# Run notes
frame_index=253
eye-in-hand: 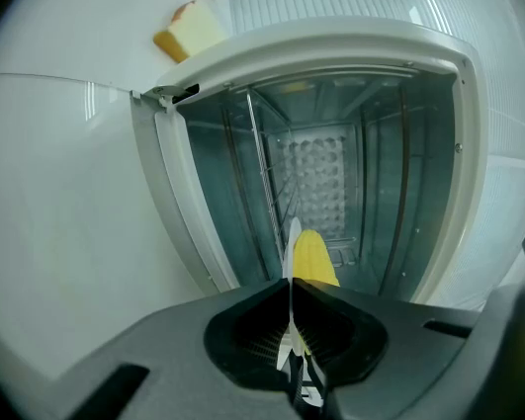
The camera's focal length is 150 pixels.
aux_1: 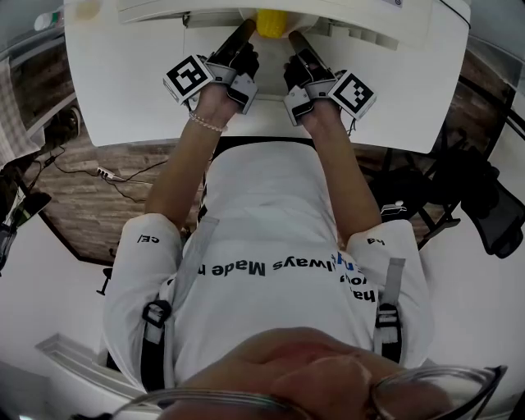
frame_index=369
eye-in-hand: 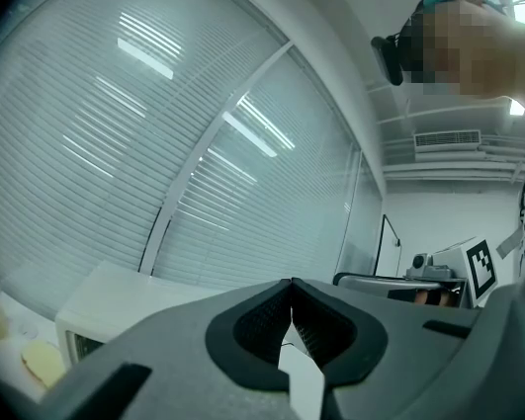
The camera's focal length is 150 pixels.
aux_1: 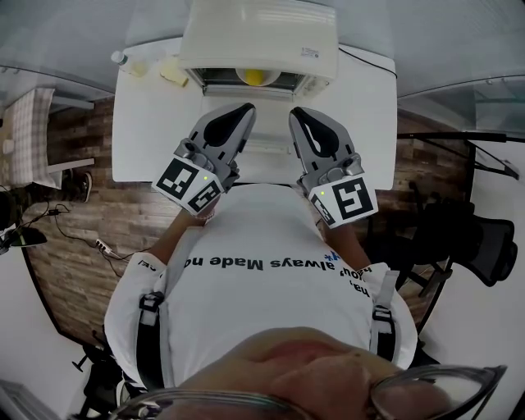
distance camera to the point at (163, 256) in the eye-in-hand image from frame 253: 12.7 cm
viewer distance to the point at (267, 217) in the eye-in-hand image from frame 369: 61.9 cm
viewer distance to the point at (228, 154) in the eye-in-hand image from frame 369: 50.9 cm
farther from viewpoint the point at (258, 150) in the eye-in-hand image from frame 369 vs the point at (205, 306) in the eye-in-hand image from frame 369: The point at (258, 150) in the eye-in-hand image from frame 369
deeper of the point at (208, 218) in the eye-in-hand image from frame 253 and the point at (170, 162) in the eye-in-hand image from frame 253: The point at (208, 218) in the eye-in-hand image from frame 253
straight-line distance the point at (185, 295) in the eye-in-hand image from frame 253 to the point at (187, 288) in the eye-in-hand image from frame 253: 0.8 cm
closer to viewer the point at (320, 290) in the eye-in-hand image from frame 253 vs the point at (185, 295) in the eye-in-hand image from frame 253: The point at (320, 290) in the eye-in-hand image from frame 253
